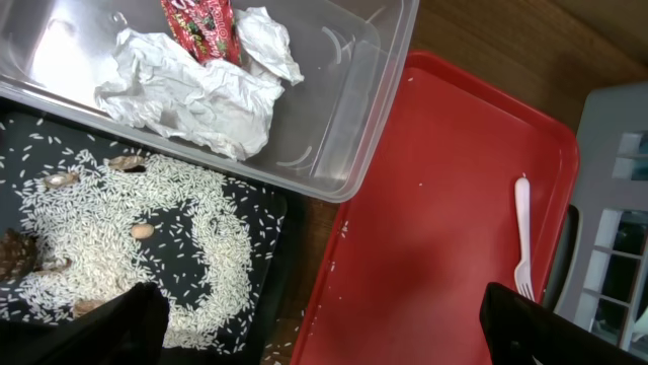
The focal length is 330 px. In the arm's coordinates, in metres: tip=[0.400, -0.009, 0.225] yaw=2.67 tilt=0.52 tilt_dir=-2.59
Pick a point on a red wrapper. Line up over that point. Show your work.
Red wrapper: at (198, 18)
Where the gripper would land: (254, 214)
Offset right in the picture ≈ -0.050 m
Offset up in the picture ≈ 0.166 m
Picture right, in the arm's axes = (cos(yaw), sin(yaw)) = (cos(2.67), sin(2.67)) = (-0.891, 0.454)
Picture up, in the arm's axes = (-sin(yaw), cos(yaw)) = (-0.454, -0.891)
Move = offset right * picture right + offset up * picture up = -0.050 * (-0.891, 0.454) + 0.166 * (-0.454, -0.891) = (-0.031, -0.171) m
New position = tip + move = (0.400, -0.009) + (-0.031, -0.171) = (0.369, -0.180) m
Length of the move = sqrt((-0.031)^2 + (-0.171)^2) = 0.174 m
Lined up already (within 0.02 m)? 0.174 >= 0.02, so no
